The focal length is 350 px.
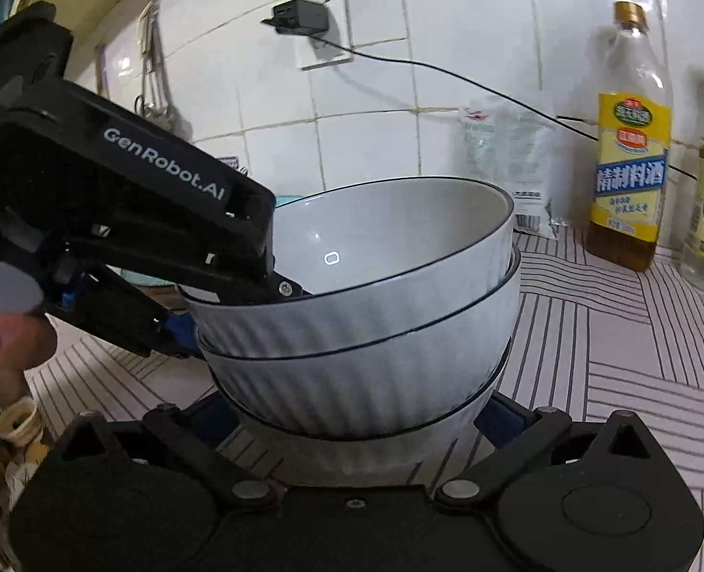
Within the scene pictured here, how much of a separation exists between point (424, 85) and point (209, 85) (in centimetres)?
39.8

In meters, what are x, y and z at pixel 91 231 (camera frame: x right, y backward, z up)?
(-0.069, -0.075, 0.016)

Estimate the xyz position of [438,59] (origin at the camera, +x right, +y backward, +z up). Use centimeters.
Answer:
(10.0, -34.9, 27.0)

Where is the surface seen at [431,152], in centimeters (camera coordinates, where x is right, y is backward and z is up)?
(9.8, -41.5, 16.8)

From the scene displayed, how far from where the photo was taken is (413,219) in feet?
0.496

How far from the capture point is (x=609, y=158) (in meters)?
0.247

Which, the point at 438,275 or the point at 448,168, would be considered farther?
the point at 448,168

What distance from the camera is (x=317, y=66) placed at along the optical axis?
42.8 centimetres

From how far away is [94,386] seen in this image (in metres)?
0.205

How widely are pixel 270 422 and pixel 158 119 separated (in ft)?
2.258

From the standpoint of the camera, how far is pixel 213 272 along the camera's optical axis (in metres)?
0.090

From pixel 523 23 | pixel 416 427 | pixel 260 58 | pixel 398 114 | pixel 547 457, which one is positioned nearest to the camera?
pixel 547 457

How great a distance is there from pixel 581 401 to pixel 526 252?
18.8cm

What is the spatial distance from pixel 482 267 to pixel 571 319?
0.189 m

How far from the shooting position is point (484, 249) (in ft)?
0.250

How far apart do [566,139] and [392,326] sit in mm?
376

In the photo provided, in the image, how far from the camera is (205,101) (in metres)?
0.556

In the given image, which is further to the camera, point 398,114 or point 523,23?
point 398,114

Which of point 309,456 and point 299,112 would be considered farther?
point 299,112

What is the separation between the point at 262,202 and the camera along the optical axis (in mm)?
84

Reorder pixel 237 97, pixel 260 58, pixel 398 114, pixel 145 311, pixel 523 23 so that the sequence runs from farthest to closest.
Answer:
pixel 237 97 > pixel 260 58 > pixel 398 114 > pixel 523 23 > pixel 145 311

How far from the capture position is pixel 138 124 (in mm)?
65
